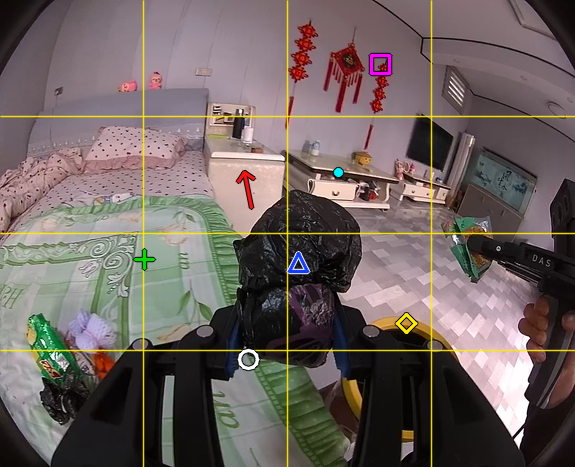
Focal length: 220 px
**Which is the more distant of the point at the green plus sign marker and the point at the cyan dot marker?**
The point at the cyan dot marker is more distant.

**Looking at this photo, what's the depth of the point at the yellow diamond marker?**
Looks like 15.9 inches.

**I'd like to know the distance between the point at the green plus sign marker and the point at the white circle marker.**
About 14.2 inches.

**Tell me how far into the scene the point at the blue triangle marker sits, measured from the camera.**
It's about 3.7 inches away.

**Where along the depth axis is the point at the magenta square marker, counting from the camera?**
About 85.3 inches from the camera.

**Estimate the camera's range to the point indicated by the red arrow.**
The depth is 48.1 inches.

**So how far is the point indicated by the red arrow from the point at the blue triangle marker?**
Looks like 47.7 inches.

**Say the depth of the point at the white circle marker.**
I'd say 12.5 inches.

